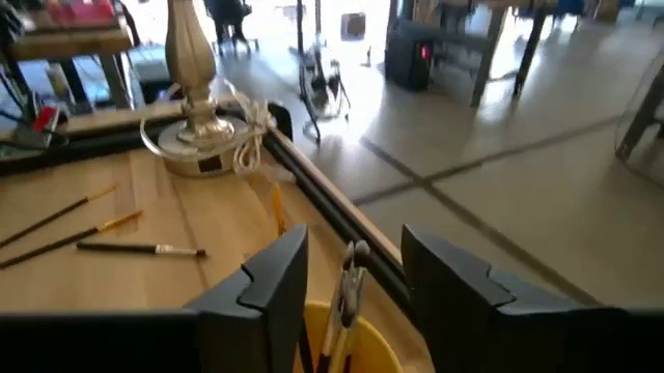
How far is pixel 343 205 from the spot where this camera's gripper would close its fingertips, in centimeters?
26.0

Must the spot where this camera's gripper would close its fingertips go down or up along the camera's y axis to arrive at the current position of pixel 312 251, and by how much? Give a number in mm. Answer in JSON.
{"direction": "down", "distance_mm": 48}

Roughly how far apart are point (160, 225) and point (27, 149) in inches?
10.14

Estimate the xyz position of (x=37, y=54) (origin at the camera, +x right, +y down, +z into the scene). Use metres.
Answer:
(-1.022, -0.451, 1.167)

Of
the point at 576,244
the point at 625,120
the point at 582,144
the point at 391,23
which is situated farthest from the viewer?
the point at 391,23

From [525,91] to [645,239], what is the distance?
2.069 metres

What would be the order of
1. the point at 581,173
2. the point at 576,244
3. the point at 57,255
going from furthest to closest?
the point at 581,173 > the point at 576,244 > the point at 57,255

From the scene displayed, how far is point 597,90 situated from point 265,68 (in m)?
3.324

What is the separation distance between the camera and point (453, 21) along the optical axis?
3.145 meters

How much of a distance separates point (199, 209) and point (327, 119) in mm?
2148

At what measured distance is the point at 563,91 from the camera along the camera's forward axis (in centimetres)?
320.2

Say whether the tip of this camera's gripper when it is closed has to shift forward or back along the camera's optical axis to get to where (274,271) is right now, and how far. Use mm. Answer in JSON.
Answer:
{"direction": "back", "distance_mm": 37}

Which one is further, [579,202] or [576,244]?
[579,202]

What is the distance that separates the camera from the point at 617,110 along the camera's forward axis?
281.0 centimetres

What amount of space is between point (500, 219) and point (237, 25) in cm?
345.1

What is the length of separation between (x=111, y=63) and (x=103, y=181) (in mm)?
1106

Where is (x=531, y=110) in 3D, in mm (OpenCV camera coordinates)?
(1698, -616, 2823)

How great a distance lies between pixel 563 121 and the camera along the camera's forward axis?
8.597ft

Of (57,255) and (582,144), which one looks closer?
(57,255)

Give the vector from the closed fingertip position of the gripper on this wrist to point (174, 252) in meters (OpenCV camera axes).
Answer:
(-0.162, 0.049, 0.219)

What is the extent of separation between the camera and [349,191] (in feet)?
6.022

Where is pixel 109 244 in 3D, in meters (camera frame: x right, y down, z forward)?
(-0.219, 0.060, 0.332)

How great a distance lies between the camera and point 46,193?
0.411 metres

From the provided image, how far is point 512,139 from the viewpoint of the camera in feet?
7.769

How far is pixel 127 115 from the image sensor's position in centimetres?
58.4

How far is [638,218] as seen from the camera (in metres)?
1.652

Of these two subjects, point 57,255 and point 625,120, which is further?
point 625,120
